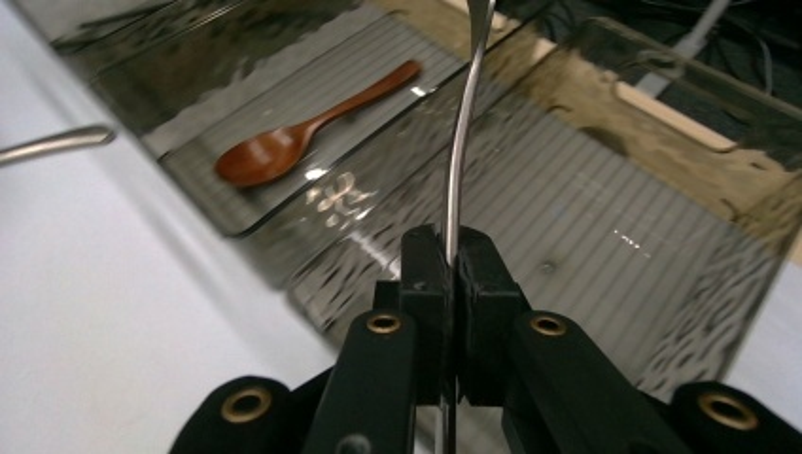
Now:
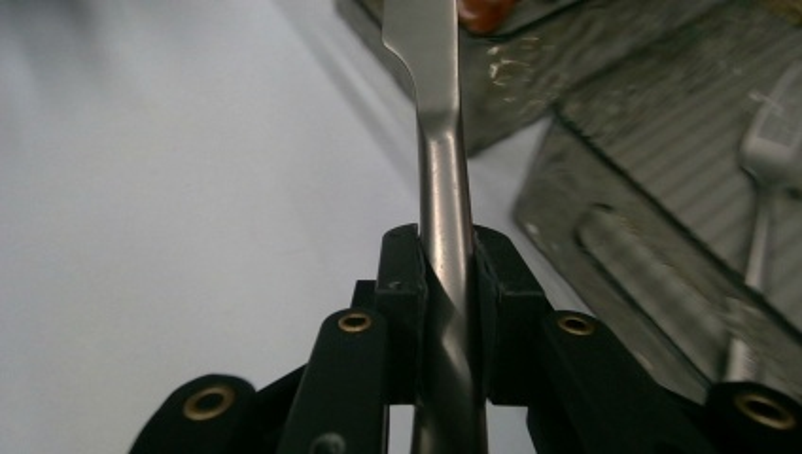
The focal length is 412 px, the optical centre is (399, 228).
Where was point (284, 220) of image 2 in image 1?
[124, 390]
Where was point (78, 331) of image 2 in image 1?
out of view
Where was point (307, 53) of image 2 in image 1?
[136, 216]
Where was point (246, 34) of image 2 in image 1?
[77, 207]
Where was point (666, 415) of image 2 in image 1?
on the gripper
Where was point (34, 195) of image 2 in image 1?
out of view
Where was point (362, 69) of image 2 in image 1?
[187, 222]
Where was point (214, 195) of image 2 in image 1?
[55, 381]
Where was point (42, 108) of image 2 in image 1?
out of view
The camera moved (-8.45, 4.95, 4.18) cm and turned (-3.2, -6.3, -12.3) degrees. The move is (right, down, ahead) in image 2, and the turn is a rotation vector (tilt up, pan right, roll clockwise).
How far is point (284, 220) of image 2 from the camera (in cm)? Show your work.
Same point in image 1: (124, 390)
Lens distortion: small
With the camera's turn undone = (124, 390) rotated by (3.2, 6.3, 12.3) degrees = (166, 302)
Shift in x = 166 - 284 = -118 px
Pixels from centre = 166 - 399 = -233 px
Depth = (focal length × move right - pixels from centre × move ahead) / shift = (412 × (-8.45) - (-233) × 4.18) / (-118) = (-3481.4 - (-973.94)) / (-118) = -2507.46 / (-118) = 21.2 cm
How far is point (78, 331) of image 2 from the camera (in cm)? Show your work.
Same point in image 1: out of view, so can't triangulate
Estimated depth ≈ 18.5 cm
